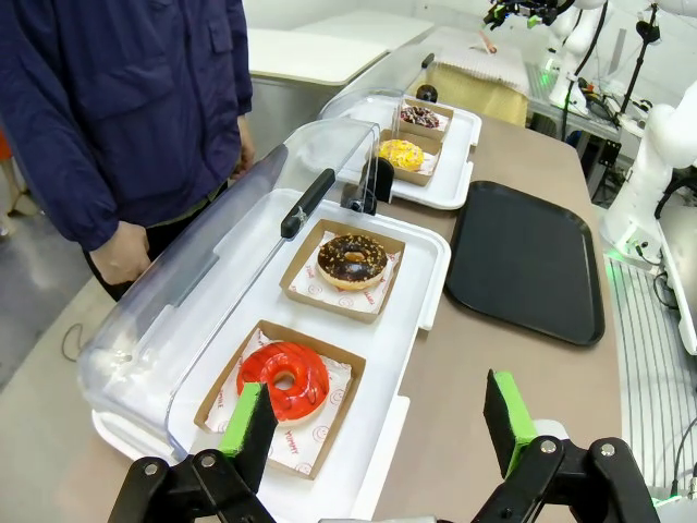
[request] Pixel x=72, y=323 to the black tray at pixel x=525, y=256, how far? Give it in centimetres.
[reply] 156.7 centimetres.
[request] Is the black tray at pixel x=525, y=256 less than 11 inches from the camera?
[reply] Nope.
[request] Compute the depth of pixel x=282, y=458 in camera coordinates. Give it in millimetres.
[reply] 361 millimetres.
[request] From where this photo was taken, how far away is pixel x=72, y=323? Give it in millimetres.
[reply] 1293 millimetres.
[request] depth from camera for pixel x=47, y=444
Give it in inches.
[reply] 37.6 inches.
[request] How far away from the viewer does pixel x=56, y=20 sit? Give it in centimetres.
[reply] 32.8 centimetres.
